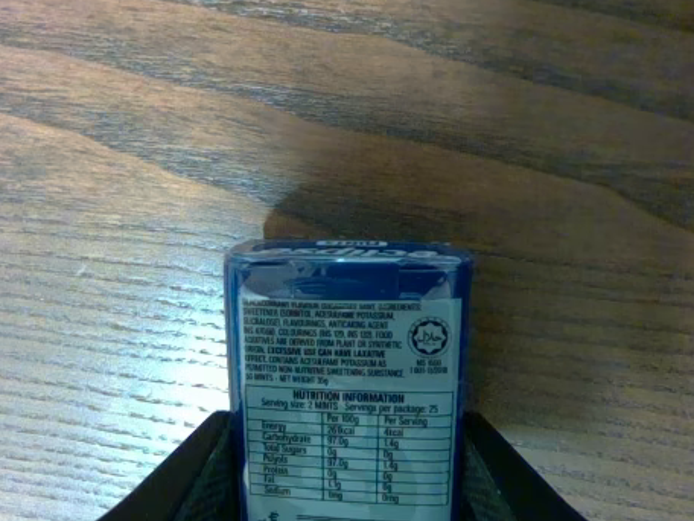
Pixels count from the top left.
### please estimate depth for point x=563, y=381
9.8 centimeters.

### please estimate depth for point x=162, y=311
10.2 centimeters.

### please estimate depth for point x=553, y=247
9.4 centimeters.

